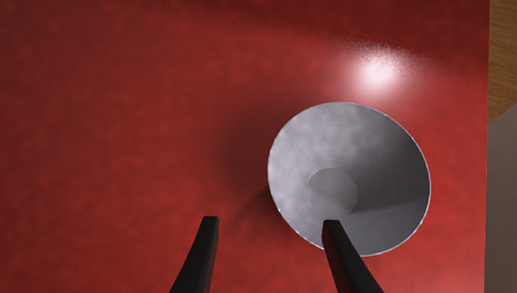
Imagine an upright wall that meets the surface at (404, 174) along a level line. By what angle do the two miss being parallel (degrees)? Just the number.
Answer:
30
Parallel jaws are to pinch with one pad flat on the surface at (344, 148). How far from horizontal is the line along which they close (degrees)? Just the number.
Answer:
42
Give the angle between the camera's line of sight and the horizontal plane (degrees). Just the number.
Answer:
66
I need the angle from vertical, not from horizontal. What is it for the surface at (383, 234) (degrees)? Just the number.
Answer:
31
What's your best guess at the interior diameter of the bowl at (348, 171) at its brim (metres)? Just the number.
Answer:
0.186
